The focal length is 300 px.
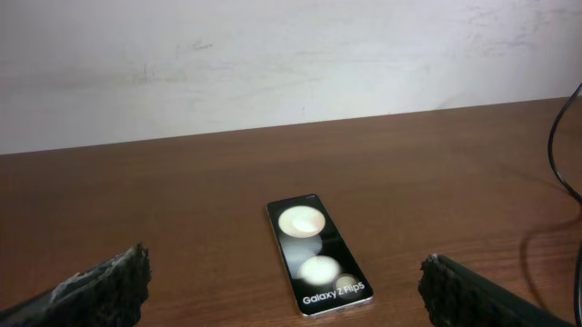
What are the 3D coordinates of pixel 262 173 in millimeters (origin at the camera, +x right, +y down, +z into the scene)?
(-46, 15, 465)

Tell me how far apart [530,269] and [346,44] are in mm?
455

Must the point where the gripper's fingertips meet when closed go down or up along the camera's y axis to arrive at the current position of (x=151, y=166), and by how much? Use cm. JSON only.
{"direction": "up", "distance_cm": 2.9}

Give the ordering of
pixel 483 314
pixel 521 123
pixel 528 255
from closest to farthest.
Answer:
pixel 483 314 → pixel 528 255 → pixel 521 123

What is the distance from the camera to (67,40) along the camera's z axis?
0.49 m

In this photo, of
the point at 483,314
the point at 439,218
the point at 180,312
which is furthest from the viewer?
the point at 439,218

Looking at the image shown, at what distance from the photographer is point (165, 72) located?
21.33 inches

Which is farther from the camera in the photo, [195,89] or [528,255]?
[195,89]

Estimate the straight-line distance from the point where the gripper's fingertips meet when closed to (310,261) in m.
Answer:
0.22

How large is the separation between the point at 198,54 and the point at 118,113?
0.20 metres

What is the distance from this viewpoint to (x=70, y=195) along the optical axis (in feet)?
1.43

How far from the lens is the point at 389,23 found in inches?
22.11

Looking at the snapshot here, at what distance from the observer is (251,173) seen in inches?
18.38

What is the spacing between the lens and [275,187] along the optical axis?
432 millimetres

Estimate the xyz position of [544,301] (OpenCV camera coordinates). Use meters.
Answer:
(0.225, 0.122, 0.261)

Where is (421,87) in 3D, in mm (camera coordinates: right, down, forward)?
(281, -166, 636)

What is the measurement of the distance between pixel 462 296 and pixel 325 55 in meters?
0.55

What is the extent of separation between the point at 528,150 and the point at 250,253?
49.4 centimetres

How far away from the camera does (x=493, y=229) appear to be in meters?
0.34

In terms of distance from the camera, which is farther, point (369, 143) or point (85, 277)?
point (369, 143)

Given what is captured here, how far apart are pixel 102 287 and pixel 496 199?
1.470ft

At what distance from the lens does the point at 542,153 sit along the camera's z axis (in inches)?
18.92

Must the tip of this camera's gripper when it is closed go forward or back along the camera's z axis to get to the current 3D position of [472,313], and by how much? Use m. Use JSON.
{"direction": "back", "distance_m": 0.020}

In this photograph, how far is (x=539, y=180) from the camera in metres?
0.42

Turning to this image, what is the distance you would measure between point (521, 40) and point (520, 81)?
9.4 centimetres

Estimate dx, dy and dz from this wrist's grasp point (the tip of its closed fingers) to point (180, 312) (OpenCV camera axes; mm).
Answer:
(-100, 101, 172)

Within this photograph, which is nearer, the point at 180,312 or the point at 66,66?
the point at 180,312
